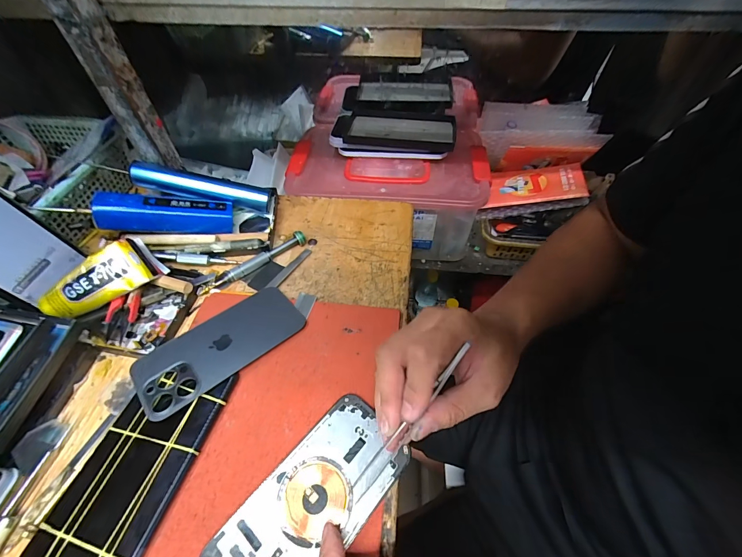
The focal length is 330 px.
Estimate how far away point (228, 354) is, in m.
0.301
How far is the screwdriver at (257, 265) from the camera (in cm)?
36.6
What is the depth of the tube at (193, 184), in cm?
40.6
